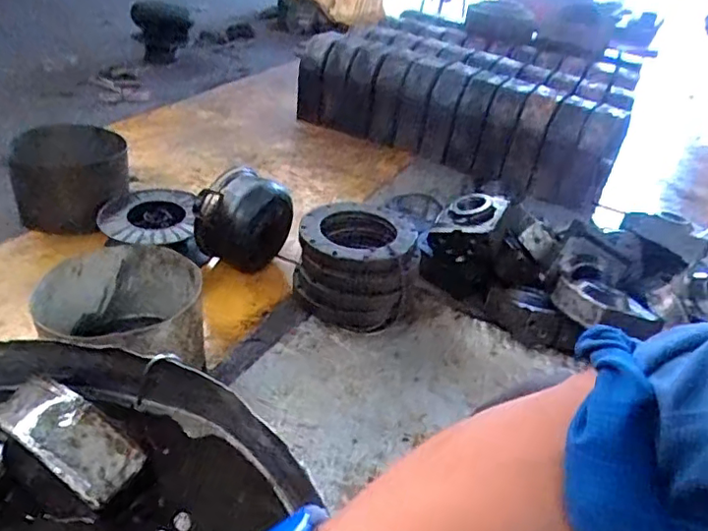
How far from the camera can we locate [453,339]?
4.436ft

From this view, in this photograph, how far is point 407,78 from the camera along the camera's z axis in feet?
7.345

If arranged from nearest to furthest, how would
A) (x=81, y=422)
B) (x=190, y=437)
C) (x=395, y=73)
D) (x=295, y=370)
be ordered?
(x=81, y=422) < (x=190, y=437) < (x=295, y=370) < (x=395, y=73)

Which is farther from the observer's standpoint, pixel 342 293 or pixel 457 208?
pixel 457 208

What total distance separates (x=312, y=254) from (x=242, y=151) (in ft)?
3.353

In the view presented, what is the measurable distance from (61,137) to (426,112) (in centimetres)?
140.1

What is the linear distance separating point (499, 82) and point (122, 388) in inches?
92.37

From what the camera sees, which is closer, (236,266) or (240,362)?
(240,362)

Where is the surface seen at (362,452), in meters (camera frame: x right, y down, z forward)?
(0.015, 0.329, 1.033)

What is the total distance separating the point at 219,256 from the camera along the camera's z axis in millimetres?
1466

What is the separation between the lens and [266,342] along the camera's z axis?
4.028ft

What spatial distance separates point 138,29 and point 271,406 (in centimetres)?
218.4

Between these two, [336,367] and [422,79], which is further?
[422,79]

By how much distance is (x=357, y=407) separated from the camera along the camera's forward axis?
1.115m

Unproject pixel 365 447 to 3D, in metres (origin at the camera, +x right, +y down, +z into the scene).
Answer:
(0.020, 0.323, 1.042)

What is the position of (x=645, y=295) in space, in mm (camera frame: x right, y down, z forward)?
(686, 71, 1385)

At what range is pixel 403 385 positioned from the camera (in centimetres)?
121.2

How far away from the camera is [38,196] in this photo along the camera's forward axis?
1.407 m

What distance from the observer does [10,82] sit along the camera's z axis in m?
2.084

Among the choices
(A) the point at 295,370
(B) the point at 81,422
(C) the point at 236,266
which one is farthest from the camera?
(C) the point at 236,266

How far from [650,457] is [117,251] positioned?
1090 millimetres

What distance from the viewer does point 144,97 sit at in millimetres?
2391

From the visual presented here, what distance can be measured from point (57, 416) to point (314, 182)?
61.41 inches
